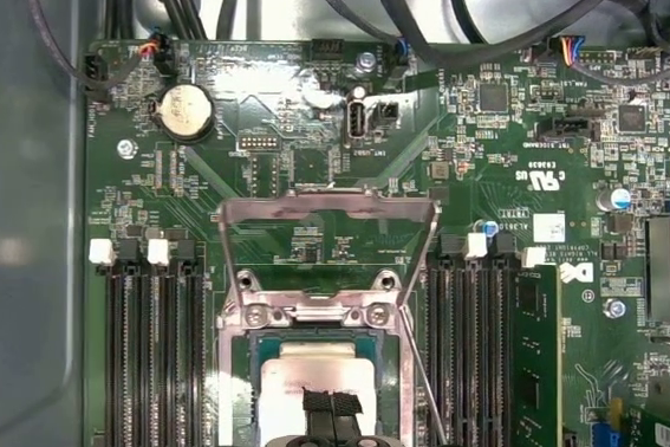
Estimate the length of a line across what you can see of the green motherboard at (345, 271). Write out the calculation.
Physical size ≈ 22.8 cm
Opposite edges: (86, 270), (647, 273)
Apparent size = √((647 - 86)² + (273 - 270)²) = 561 px
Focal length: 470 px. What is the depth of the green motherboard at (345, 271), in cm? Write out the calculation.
Distance from the camera = focal length × physical size / apparent size = 470 × 22.8 / 561 = 19.1 cm
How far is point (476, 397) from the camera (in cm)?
18.6
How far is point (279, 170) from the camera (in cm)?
18.8
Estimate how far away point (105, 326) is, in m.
0.181
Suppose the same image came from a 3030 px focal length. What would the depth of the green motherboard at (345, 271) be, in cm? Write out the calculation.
Distance from the camera = focal length × physical size / apparent size = 3030 × 22.8 / 561 = 123.1 cm
